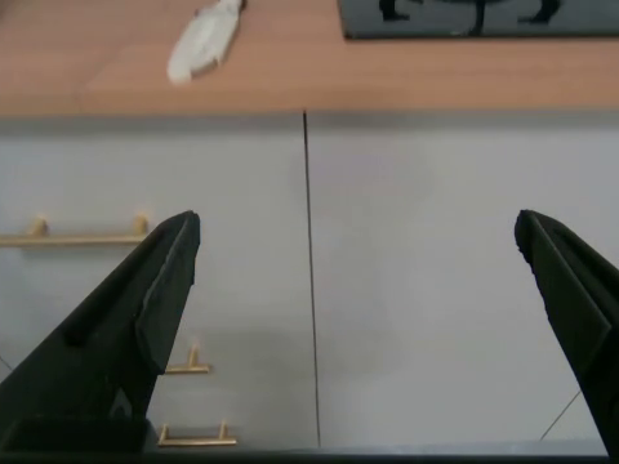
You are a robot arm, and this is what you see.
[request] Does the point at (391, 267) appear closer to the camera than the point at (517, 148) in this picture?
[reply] no
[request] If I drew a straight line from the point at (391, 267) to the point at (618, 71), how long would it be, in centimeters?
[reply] 25.5 cm
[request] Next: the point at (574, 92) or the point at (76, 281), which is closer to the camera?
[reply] the point at (574, 92)
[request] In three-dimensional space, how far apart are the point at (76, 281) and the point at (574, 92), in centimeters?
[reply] 48.5 cm
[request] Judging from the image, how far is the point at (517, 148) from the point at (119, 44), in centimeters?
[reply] 33.1 cm
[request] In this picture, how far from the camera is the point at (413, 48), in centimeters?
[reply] 33.4 cm
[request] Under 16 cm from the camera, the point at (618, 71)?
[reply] no
